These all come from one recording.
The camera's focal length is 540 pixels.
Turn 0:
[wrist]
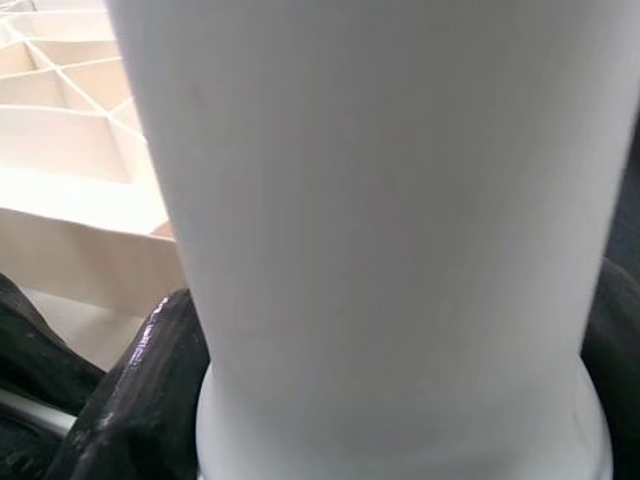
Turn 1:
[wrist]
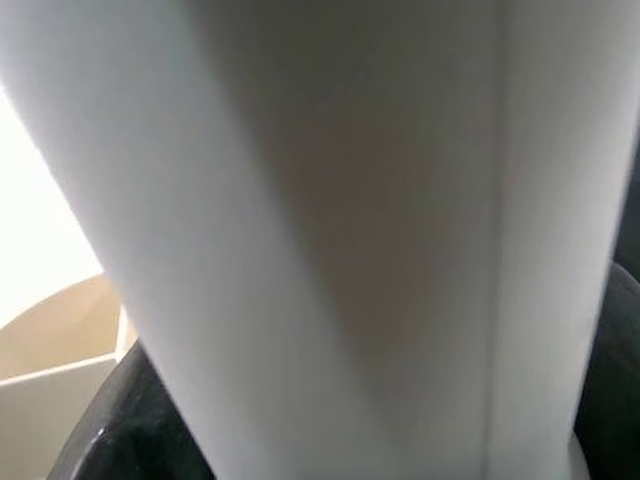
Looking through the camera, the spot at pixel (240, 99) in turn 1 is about 2 inches away.
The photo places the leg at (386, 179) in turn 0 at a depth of 2 inches.
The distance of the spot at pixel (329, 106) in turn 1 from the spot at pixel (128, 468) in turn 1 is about 2 inches.
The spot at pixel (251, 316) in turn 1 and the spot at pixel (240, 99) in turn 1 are 1 inch apart.
